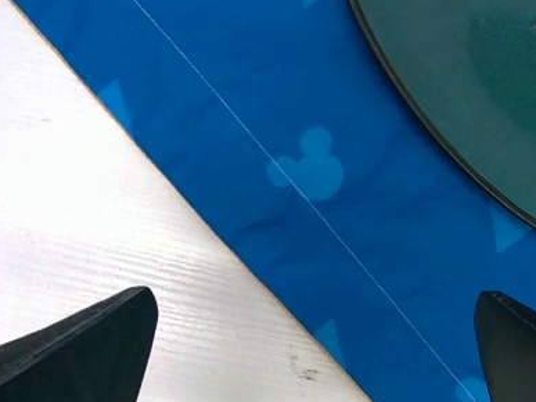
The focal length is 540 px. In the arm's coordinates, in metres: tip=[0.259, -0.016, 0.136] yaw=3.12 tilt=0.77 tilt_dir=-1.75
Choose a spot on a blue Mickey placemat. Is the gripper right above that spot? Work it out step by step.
Blue Mickey placemat: pixel (200, 11)
Spot straight below the gripper: (287, 242)
Offset right in the picture ≈ -0.039 m
Offset up in the picture ≈ 0.107 m
Picture right, in the arm's axes = (cos(yaw), sin(yaw)) = (cos(3.12), sin(3.12)) = (-1.000, 0.022)
Picture up, in the arm's axes = (-sin(yaw), cos(yaw)) = (-0.022, -1.000)
Move = offset right × picture right + offset up × picture up = -0.039 × (-1.000, 0.022) + 0.107 × (-0.022, -1.000) = (0.037, -0.108) m
New position = tip + move = (0.259, -0.016) + (0.037, -0.108) = (0.296, -0.124) m
Length of the move = √(0.037² + (-0.108)²) = 0.114 m
Lined up (within 0.02 m)? 0.114 ≥ 0.02, so no
